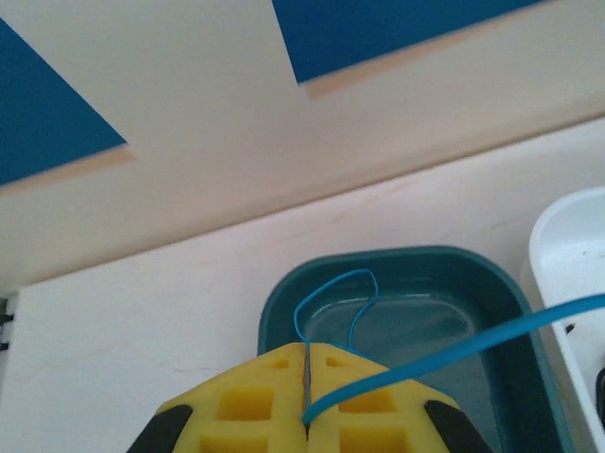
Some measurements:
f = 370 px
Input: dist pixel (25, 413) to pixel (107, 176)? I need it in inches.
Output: 8.9
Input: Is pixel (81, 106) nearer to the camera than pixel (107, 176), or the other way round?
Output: pixel (81, 106)
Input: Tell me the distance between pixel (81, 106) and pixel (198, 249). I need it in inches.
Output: 6.6
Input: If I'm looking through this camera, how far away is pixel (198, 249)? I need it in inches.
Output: 14.0
